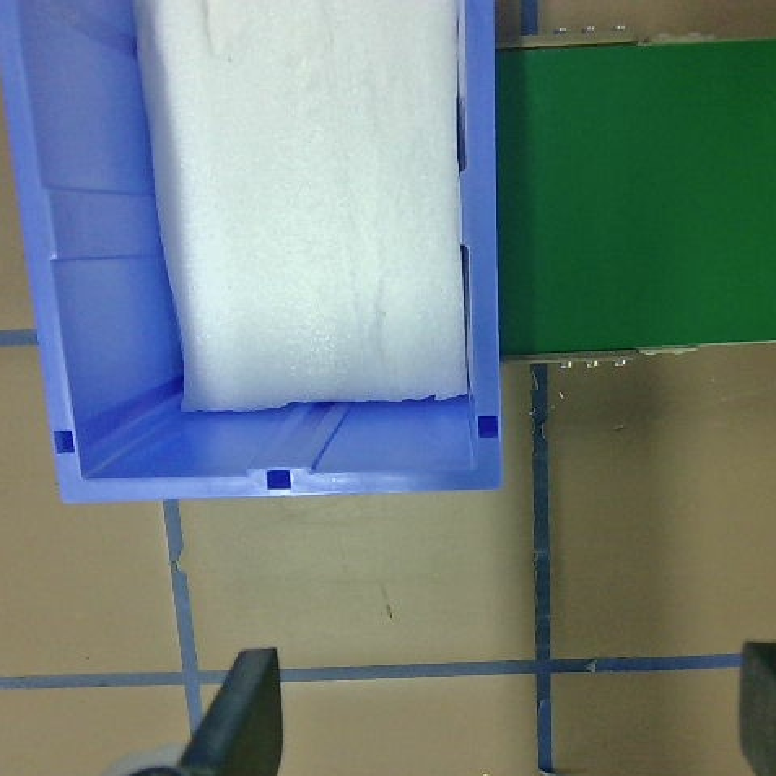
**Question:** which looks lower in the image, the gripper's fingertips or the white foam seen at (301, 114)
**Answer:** the gripper's fingertips

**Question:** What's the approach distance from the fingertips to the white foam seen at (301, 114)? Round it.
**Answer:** about 27 cm

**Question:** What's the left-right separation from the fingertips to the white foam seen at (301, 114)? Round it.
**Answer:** 9 cm to the left

